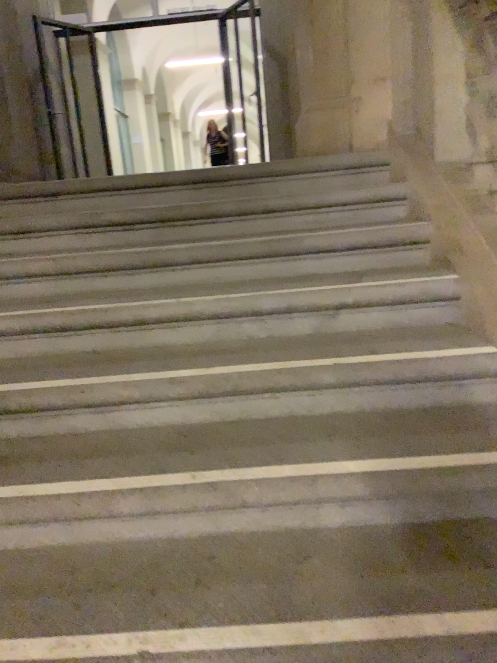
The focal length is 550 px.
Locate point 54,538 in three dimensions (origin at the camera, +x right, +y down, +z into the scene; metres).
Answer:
(-0.46, 0.51, 1.31)

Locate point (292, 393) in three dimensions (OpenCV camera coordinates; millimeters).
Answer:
(127, 195, 1539)

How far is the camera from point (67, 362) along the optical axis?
5.66 ft

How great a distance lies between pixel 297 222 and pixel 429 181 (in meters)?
0.54

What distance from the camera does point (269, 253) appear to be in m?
2.14

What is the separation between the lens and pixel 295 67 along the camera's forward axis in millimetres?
3090

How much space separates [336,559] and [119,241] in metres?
1.52

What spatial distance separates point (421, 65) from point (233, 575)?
1935 millimetres

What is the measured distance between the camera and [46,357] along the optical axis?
68.4 inches

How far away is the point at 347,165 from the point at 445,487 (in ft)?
5.81

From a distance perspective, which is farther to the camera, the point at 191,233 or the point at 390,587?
the point at 191,233

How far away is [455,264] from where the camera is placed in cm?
179

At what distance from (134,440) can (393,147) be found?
5.59ft

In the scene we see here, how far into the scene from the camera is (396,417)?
1502 mm

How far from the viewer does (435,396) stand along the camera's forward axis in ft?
5.01

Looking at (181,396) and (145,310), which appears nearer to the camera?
(181,396)

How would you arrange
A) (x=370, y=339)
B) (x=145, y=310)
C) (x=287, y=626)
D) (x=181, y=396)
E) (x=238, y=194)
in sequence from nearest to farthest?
(x=287, y=626), (x=181, y=396), (x=370, y=339), (x=145, y=310), (x=238, y=194)

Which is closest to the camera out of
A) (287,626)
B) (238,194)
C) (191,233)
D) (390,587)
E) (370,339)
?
(287,626)

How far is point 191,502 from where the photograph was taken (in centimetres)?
128

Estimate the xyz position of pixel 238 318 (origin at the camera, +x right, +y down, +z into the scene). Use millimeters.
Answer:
(-31, -19, 1823)

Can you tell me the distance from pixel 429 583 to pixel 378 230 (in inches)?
55.1

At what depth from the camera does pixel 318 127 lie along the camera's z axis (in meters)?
2.84

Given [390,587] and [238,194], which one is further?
[238,194]
